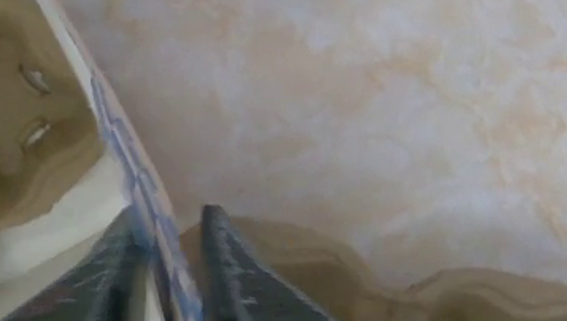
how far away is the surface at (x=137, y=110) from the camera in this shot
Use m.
Around 0.407 meters.

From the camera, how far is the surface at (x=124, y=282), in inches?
It's roughly 4.1 inches from the lens.

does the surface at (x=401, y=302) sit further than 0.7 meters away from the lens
no

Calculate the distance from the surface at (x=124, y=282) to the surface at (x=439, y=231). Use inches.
Roughly 12.3 inches.

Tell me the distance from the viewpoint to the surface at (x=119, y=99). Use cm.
I'd estimate 40.8 centimeters.

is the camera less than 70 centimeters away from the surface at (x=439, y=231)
yes

